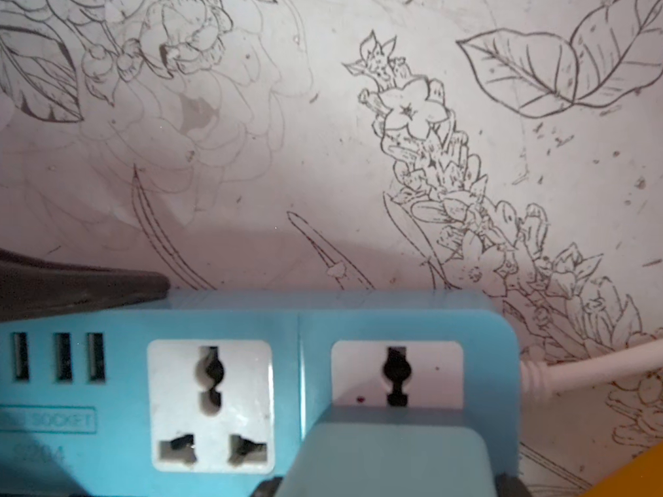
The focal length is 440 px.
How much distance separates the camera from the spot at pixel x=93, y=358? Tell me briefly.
Around 12.8 cm.
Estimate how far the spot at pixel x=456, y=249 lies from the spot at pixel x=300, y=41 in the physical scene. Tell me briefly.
They're about 8.3 cm apart.
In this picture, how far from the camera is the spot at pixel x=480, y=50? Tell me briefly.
Around 13.9 cm.
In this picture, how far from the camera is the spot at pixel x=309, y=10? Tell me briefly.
I'd say 15.1 cm.
